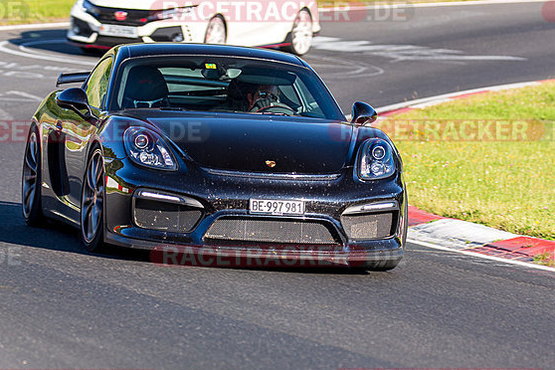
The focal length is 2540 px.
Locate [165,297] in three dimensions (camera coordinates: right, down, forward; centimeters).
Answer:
(-61, 61, 1378)

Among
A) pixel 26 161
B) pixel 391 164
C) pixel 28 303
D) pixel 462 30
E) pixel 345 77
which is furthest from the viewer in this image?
pixel 462 30

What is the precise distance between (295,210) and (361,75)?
905 inches

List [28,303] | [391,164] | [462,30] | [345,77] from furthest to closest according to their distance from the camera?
[462,30], [345,77], [391,164], [28,303]

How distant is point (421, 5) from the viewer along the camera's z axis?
55.4 meters

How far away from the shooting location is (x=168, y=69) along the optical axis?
695 inches

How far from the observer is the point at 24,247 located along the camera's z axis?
16.5 metres

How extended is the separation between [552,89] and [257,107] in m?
18.7

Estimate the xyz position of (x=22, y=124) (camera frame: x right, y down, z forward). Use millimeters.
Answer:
(-2842, -670, 28306)

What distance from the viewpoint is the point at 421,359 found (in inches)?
469

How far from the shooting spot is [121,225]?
1498cm

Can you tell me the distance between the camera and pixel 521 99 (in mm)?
33522

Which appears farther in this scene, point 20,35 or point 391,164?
point 20,35

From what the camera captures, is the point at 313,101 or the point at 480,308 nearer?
the point at 480,308

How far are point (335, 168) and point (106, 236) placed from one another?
143cm

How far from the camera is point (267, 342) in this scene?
1221 cm

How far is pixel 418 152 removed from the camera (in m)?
26.6

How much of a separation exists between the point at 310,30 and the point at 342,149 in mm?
25430

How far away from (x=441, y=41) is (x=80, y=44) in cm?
1034

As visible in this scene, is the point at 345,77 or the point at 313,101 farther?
the point at 345,77

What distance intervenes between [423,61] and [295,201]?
26705 millimetres

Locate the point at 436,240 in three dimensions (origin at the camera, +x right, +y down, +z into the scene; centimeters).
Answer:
(119, 41, 1901)

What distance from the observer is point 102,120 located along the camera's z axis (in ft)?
53.7
